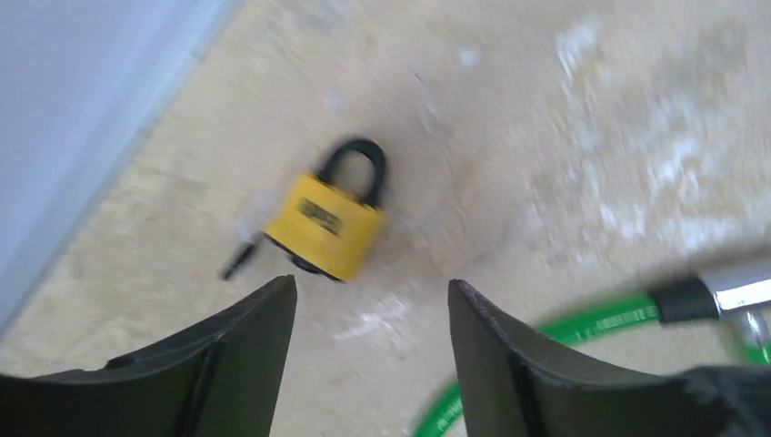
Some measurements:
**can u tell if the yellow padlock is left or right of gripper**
Left

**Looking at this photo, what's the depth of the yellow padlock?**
Roughly 17.9 cm

